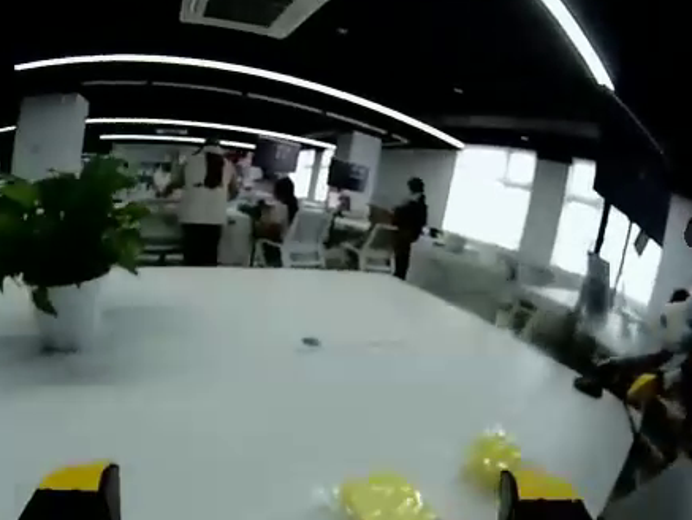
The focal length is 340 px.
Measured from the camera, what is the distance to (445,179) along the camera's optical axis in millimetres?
6050

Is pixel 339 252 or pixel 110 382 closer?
pixel 110 382

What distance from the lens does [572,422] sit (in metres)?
0.51

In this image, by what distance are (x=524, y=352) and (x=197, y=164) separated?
8.377ft

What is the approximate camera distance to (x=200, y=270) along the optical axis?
1017 mm

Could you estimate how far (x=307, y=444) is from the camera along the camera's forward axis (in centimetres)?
36.6

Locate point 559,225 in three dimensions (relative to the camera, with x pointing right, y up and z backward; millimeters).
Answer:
(3226, 638, -4317)

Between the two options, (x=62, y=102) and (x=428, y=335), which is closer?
(x=428, y=335)

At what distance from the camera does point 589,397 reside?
629 mm

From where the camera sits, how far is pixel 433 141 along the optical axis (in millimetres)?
6095

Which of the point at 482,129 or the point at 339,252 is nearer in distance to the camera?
the point at 339,252

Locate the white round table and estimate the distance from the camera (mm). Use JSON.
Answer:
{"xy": [216, 376], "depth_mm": 469}

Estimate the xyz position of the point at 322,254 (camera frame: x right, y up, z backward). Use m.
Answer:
(-0.226, 0.053, -3.221)

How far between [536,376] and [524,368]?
42mm

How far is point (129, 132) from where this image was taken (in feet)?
17.39

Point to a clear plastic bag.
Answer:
(385, 514)

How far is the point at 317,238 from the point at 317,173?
3920 mm

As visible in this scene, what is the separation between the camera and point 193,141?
239.73 inches

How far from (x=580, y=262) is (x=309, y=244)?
12.635 ft
